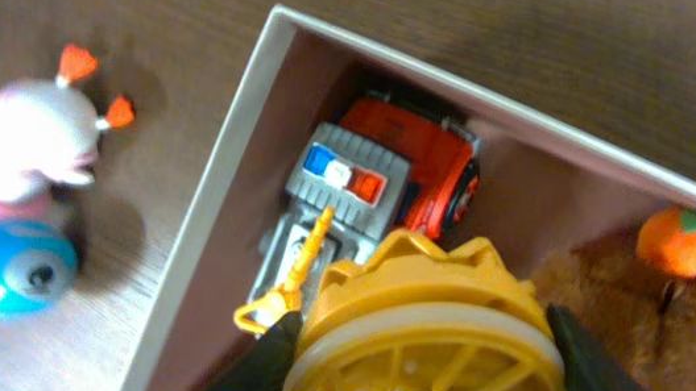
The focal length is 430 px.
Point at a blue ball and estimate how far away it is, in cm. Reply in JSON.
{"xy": [32, 252], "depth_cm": 24.8}
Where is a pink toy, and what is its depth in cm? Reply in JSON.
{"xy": [46, 124], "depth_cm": 24.3}
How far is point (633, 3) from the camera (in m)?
0.184
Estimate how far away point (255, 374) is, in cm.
6.9
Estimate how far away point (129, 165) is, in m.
0.274
